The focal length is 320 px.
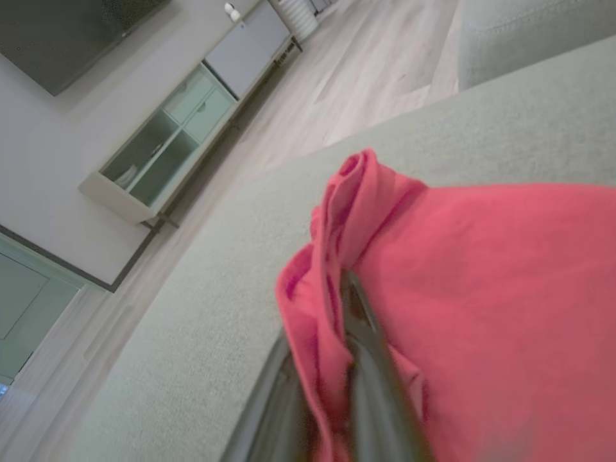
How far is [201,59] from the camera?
84.21 inches

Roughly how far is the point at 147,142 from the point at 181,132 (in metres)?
0.209

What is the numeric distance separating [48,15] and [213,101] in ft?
3.114

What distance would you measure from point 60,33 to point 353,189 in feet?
8.206

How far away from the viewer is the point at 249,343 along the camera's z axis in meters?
0.223

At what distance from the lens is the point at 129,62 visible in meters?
2.185

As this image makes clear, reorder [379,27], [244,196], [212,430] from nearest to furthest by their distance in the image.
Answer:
[212,430], [244,196], [379,27]

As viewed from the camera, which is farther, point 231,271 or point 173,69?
point 173,69

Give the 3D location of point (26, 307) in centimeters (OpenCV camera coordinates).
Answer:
(-183.3, 49.9, 207.8)

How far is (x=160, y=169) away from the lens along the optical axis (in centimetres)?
198.7

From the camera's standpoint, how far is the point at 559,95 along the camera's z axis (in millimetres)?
183

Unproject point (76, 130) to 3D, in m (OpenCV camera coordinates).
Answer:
(-1.341, -0.581, 1.933)

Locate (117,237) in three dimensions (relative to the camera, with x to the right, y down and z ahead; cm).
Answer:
(-117.3, 4.4, 201.1)

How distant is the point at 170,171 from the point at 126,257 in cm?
60.7

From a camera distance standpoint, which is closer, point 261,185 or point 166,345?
point 166,345

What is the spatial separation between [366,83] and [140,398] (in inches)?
58.75

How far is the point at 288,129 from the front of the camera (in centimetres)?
176.4

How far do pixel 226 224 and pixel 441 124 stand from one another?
0.933 ft

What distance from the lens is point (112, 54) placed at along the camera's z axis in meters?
2.118

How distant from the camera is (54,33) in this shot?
6.078 ft

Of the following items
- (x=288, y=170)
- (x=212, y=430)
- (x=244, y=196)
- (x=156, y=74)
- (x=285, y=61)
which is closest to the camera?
(x=212, y=430)

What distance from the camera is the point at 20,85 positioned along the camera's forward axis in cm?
177.6

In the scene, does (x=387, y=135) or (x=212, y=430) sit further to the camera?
(x=387, y=135)
